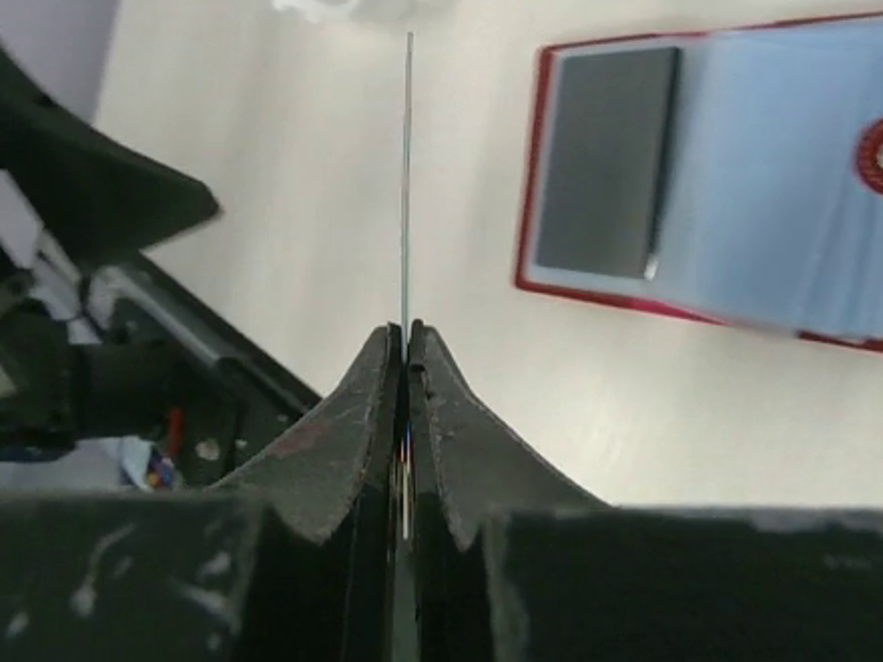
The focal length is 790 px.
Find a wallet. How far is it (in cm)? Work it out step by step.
Position in the image: (777, 177)
Endpoints: (746, 324), (779, 23)
Size in pixels = √((779 - 746)² + (324 - 23)²) = 303 px
Real size ≈ 10.0 cm
Depth = focal length · real size / size in pixels = 790 · 10.0 / 303 = 26.1 cm
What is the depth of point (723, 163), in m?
0.265
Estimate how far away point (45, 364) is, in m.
0.455
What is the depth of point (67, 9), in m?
0.714
